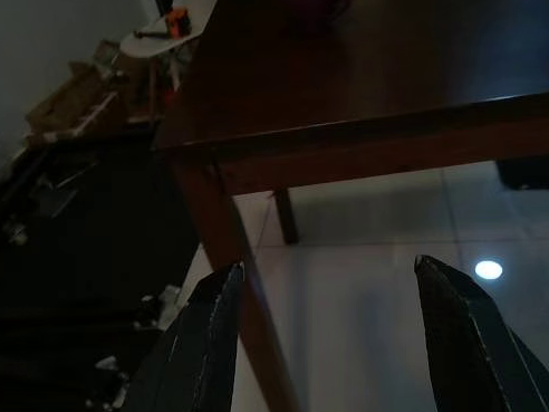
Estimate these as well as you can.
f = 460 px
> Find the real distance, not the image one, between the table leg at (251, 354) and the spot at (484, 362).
54.7 cm.
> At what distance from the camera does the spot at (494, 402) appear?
7.0 cm.
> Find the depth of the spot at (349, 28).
54.9 cm.
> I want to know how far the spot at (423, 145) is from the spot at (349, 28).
22.8 cm.
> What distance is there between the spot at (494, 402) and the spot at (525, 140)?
37.3 cm.
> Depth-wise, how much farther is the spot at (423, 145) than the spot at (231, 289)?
29.0 cm.
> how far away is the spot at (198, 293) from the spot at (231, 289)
0.9 cm.
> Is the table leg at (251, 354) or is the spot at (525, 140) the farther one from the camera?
The table leg at (251, 354).
